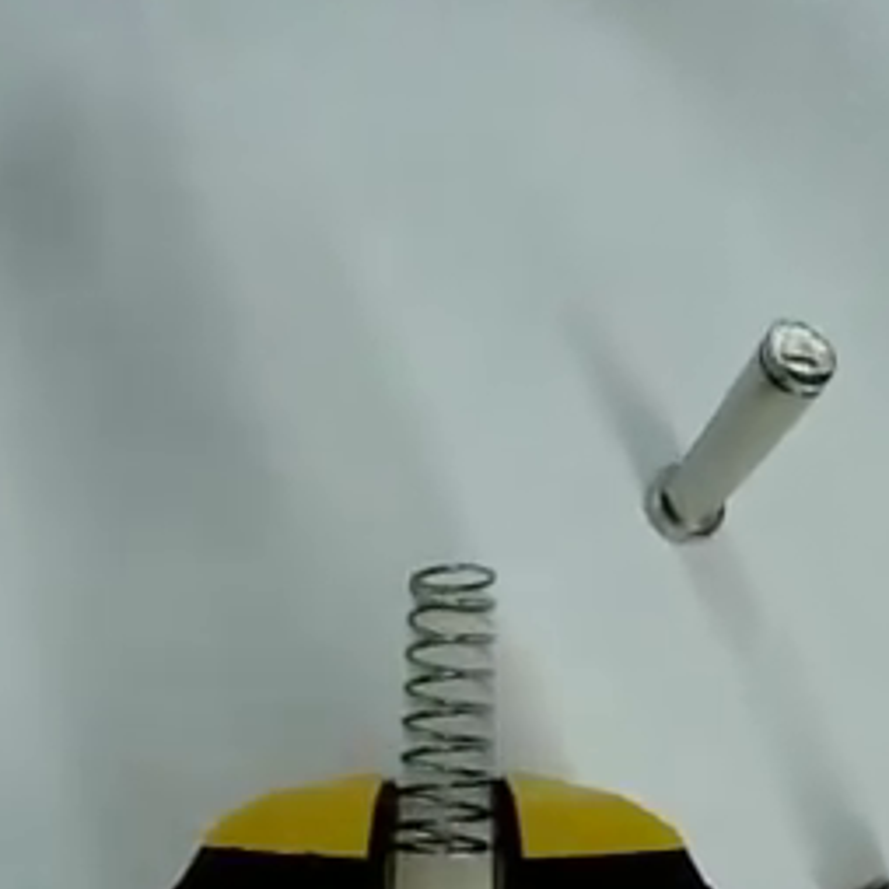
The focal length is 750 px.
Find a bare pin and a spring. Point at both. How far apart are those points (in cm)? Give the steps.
Bare pin: at (740, 432), depth ~ 10.9 cm
Spring: at (446, 656), depth ~ 13.3 cm
Difference in the image plane ~ 6.1 cm
Depth difference = 13.3 - 10.9 = 2.4 cm
Total distance = sqrt(difference in the image plane**2 + depth difference**2) = sqrt(6.1**2 + 2.4**2) = 6.6 cm
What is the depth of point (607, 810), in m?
0.090
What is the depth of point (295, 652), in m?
0.134
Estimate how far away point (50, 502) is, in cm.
14.8
